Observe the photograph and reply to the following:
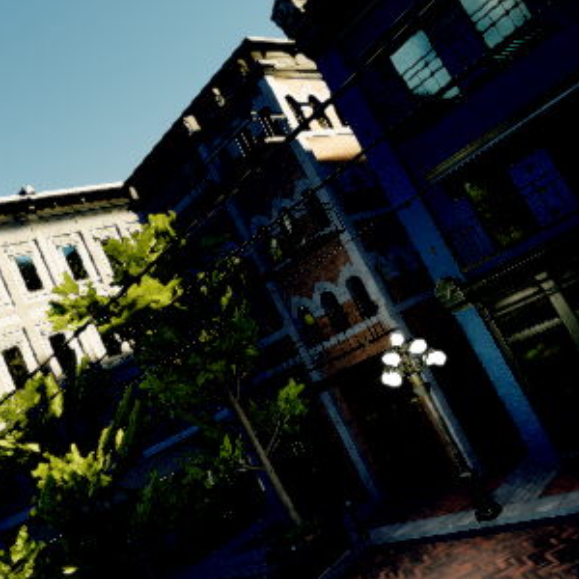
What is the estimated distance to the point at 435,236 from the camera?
13380mm

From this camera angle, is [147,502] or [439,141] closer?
[147,502]

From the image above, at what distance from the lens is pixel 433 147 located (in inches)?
520

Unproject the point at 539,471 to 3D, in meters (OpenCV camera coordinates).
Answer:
(4.94, 3.61, 12.80)

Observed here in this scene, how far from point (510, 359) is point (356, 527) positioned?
18.1 ft

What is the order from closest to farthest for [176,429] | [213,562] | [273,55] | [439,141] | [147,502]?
1. [147,502]
2. [439,141]
3. [273,55]
4. [213,562]
5. [176,429]

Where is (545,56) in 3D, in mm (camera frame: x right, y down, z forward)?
(4600, -4252, 11413)

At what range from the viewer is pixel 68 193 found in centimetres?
2207

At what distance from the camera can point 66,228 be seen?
22105mm

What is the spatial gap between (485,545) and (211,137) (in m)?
12.3

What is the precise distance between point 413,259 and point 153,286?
25.1 ft

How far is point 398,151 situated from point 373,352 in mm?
5003

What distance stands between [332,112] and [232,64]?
10.2 feet

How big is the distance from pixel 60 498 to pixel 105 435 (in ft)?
4.55

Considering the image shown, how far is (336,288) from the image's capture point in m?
15.9

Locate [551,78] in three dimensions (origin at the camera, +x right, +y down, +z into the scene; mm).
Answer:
(4708, -3869, 11440)

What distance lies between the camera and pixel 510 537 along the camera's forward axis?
425 inches

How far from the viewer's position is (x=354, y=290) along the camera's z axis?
51.8 ft

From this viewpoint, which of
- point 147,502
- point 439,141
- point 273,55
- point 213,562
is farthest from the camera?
point 213,562

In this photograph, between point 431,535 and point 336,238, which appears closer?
point 431,535

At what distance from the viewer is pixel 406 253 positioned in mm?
16572

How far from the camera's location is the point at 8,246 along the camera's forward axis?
20590 millimetres

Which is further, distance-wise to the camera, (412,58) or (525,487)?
(412,58)
